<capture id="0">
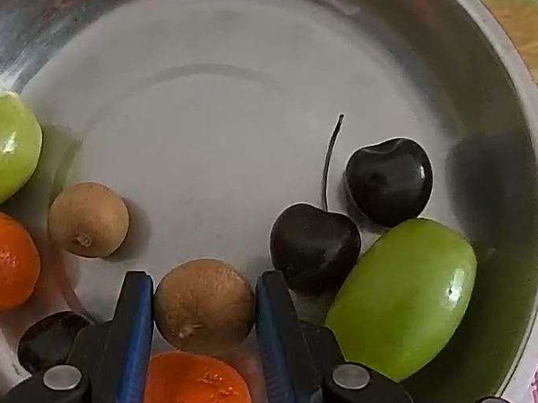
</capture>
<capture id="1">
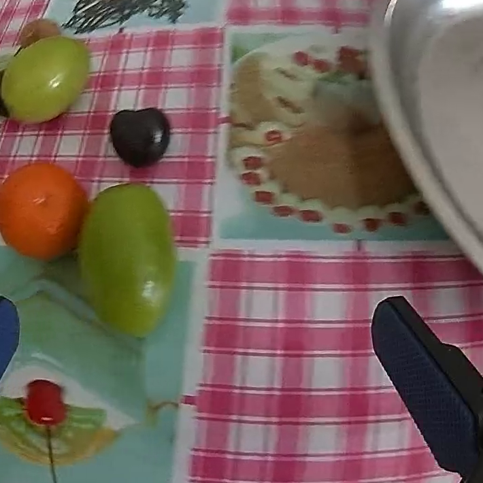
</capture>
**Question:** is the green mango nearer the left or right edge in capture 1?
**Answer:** left

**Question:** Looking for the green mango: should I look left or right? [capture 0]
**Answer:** right

